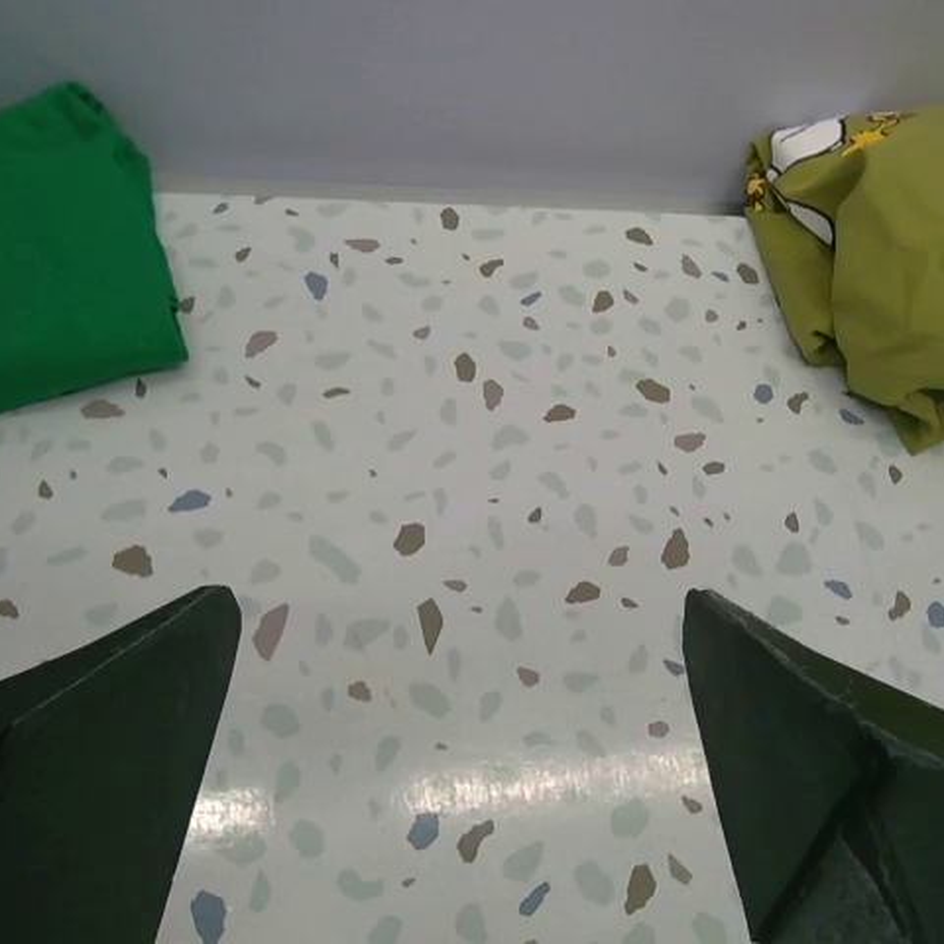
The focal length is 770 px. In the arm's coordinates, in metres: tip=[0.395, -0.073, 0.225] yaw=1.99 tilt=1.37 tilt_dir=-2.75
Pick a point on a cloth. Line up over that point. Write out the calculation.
Cloth: at (18, 284)
Spot straight below the gripper: (411, 780)
Error right in the image ~ -0.211 m
Error up in the image ~ 0.226 m
Image right, in the arm's axes = (cos(yaw), sin(yaw)) = (cos(1.99), sin(1.99)) = (-0.407, 0.913)
Image up, in the arm's axes = (-sin(yaw), cos(yaw)) = (-0.913, -0.407)
Move = error right * image right + error up * image up = -0.211 * (-0.407, 0.913) + 0.226 * (-0.913, -0.407) = (-0.120, -0.285) m
New position = tip + move = (0.395, -0.073) + (-0.120, -0.285) = (0.275, -0.358) m
Distance to move = sqrt((-0.120)**2 + (-0.285)**2) = 0.309 m
Lined up to begin with (within 0.02 m)? 0.309 >= 0.02, so no
